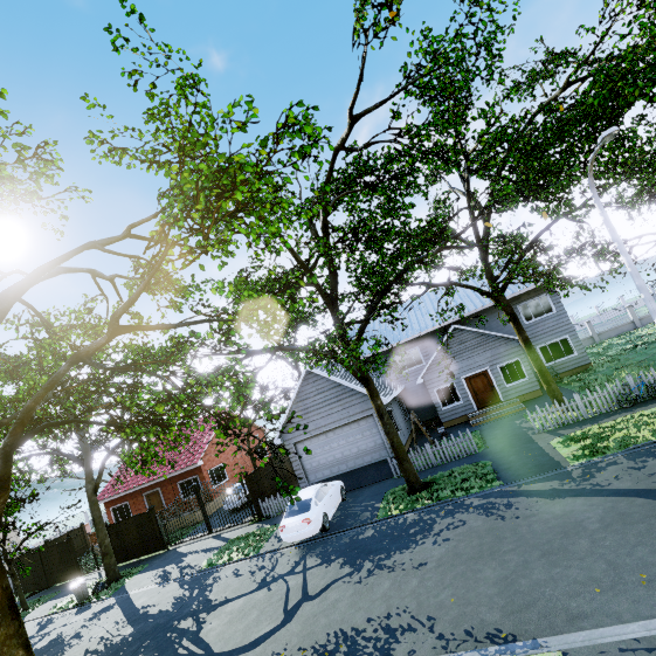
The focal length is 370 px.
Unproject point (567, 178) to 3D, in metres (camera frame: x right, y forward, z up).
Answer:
(7.48, 11.85, 4.62)

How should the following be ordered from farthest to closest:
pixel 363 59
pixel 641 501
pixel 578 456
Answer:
pixel 578 456, pixel 363 59, pixel 641 501

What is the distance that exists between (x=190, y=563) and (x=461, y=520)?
1333 centimetres

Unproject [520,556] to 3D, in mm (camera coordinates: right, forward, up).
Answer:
(4337, 8146, -5144)

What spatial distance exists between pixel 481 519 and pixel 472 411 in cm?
1314

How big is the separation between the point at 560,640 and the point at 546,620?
472 millimetres

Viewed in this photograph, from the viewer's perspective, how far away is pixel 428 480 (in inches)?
606

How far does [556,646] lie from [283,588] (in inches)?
311

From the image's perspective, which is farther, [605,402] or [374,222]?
[605,402]

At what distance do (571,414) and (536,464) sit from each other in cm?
407

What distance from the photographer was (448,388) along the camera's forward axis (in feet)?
76.8

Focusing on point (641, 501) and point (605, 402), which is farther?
point (605, 402)

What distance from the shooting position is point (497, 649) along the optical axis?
5.99 meters

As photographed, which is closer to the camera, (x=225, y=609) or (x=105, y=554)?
(x=225, y=609)

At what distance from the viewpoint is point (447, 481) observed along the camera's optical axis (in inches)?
561

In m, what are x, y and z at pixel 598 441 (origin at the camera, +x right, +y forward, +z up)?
(9.27, 12.60, -3.93)

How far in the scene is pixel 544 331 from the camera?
80.6ft

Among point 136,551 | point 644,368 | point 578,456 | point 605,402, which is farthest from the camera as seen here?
point 136,551

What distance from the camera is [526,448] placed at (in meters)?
14.5

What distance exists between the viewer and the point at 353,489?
18296mm

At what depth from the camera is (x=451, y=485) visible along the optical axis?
45.4 ft

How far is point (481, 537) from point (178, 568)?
14536 mm

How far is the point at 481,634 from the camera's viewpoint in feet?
21.1
